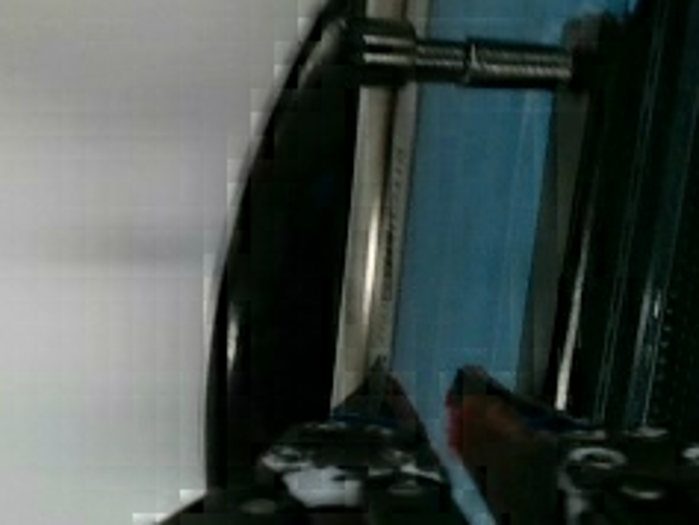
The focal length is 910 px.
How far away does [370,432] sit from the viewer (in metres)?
0.136

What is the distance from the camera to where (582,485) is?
11.8cm

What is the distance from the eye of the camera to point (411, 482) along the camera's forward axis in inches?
4.52

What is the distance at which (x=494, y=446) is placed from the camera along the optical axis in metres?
0.143

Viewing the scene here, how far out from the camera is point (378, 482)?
0.380 ft

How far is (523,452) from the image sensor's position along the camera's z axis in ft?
0.433

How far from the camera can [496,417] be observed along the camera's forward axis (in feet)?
0.482
